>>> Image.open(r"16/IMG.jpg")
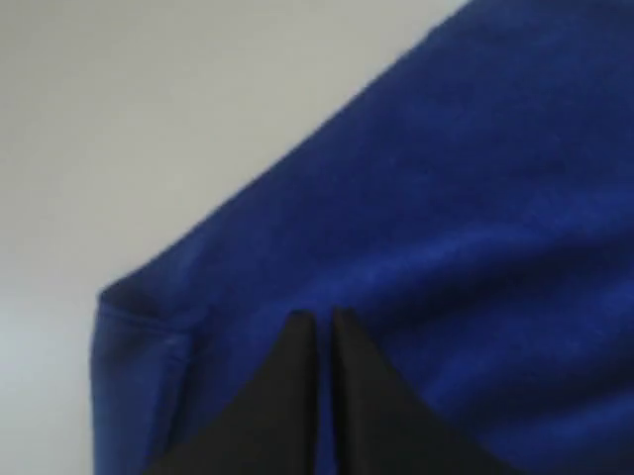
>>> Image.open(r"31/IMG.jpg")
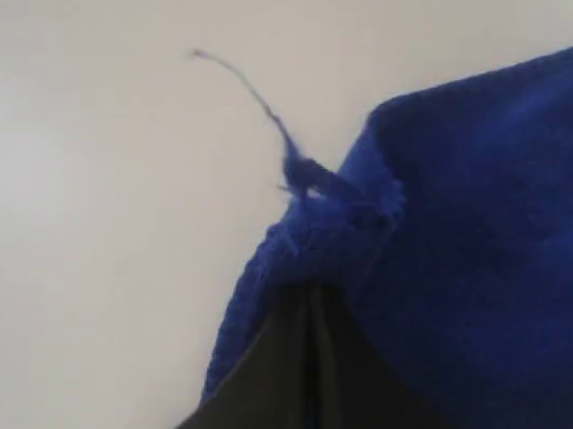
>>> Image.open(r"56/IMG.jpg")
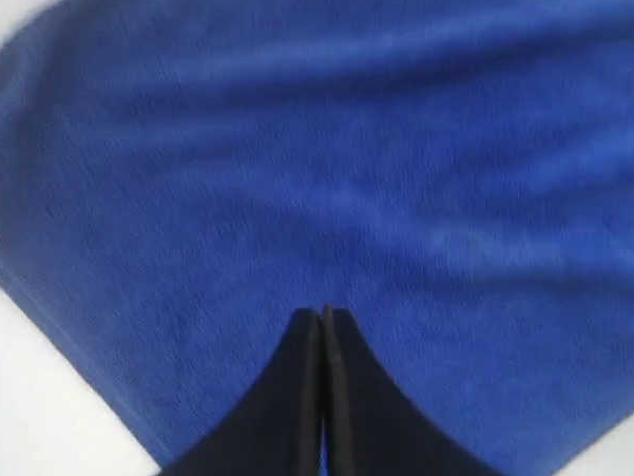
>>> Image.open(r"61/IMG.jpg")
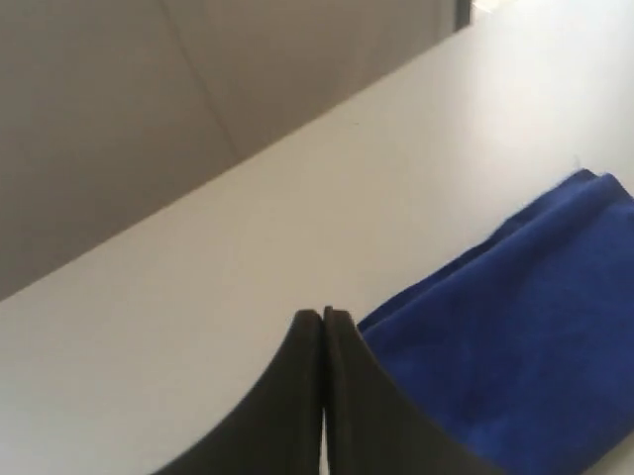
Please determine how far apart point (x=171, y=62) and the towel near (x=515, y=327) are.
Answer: 44.8 cm.
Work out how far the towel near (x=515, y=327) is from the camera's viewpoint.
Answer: 39.8 cm.
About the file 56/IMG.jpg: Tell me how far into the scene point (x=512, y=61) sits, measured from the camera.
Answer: 21.4 cm.
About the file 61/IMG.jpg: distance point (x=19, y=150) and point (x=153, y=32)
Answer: 19.0 cm.
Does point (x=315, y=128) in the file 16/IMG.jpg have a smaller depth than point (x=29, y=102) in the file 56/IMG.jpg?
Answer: Nope.
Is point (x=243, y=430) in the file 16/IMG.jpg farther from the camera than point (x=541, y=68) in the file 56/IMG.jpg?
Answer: Nope.
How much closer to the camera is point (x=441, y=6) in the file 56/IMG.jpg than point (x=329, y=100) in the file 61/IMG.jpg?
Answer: 51.6 cm.
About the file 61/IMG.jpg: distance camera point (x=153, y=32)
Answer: 52.9 cm.
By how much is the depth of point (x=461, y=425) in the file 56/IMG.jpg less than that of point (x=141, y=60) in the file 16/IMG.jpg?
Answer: 4.8 cm.
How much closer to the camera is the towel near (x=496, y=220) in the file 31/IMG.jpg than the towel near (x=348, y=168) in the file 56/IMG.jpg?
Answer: 7.1 cm.
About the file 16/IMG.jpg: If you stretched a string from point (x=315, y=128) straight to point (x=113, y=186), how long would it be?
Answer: 11.0 cm.
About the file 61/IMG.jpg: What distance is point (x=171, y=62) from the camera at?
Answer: 55.6 cm.
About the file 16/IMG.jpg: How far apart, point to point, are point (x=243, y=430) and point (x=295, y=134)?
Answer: 17.0 cm.
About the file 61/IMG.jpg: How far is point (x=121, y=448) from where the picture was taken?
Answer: 41.8 cm.
